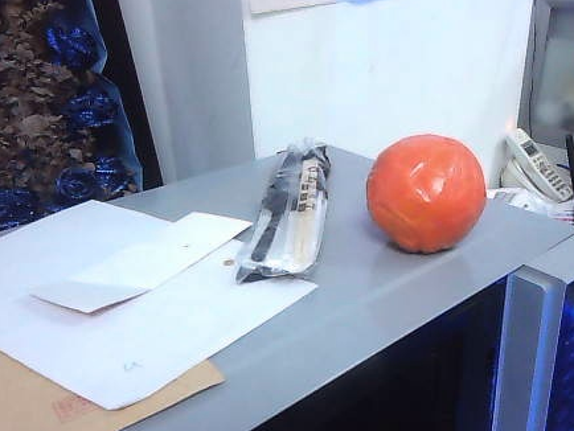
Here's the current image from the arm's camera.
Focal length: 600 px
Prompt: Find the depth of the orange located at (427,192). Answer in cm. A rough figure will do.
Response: Approximately 35 centimetres.

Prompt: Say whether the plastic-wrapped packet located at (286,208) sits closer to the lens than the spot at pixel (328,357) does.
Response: No.

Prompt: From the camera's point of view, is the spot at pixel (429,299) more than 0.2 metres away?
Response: Yes.

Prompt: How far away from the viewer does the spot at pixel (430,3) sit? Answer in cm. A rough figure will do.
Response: Approximately 82 centimetres.

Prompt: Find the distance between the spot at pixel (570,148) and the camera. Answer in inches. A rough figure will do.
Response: Approximately 34 inches.

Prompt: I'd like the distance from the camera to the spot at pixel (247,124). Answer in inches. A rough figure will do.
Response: Approximately 27 inches.

